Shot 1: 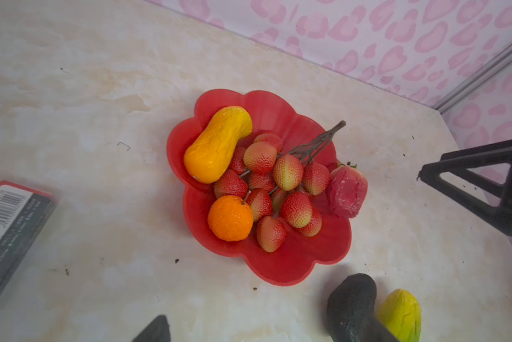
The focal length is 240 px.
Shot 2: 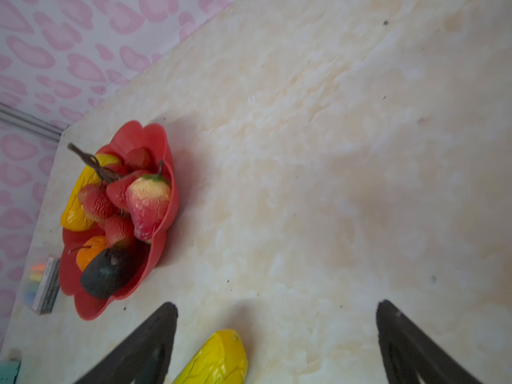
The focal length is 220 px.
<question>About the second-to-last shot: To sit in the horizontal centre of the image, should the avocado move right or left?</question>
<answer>left</answer>
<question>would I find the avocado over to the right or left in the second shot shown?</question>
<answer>left</answer>
